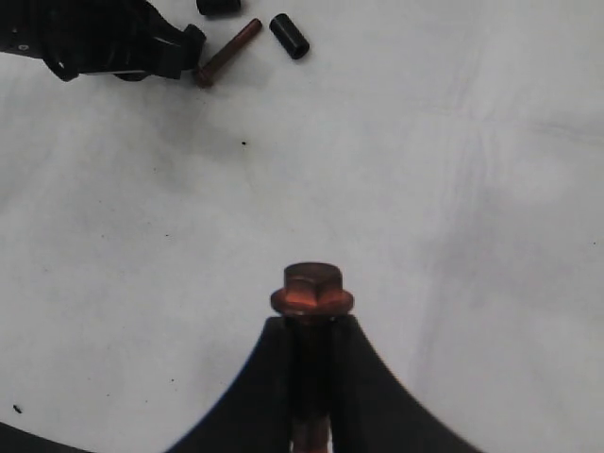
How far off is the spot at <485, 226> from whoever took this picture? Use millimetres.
348 millimetres
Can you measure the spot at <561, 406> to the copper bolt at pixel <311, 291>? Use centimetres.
29.6 centimetres
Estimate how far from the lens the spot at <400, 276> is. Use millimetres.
346 millimetres
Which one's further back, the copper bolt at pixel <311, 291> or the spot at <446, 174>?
The spot at <446, 174>
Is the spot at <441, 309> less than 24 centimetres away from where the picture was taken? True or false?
False
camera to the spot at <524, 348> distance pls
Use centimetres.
32.5 centimetres
